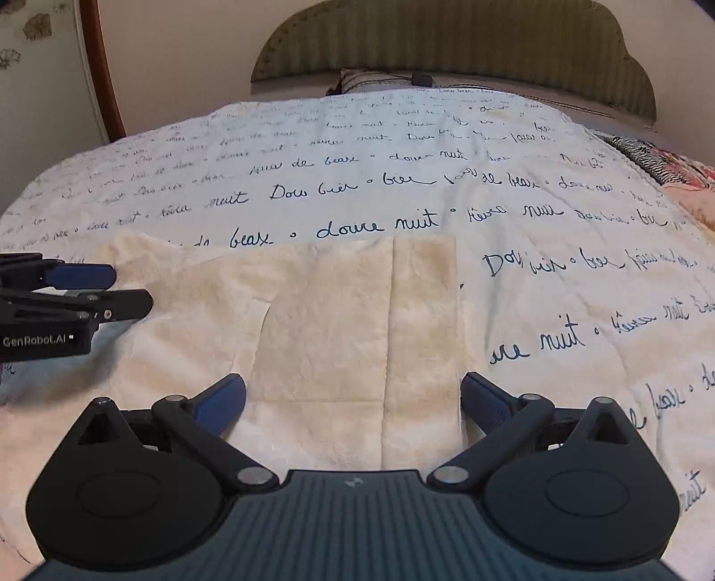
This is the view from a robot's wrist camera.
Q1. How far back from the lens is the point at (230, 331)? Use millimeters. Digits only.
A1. 159

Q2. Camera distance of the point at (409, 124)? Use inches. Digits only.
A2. 16.3

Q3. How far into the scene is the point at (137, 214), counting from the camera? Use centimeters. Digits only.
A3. 28.2

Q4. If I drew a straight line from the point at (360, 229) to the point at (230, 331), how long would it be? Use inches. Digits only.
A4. 4.8

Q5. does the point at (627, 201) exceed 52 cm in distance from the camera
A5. no

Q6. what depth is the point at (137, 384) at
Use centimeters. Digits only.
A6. 13.8

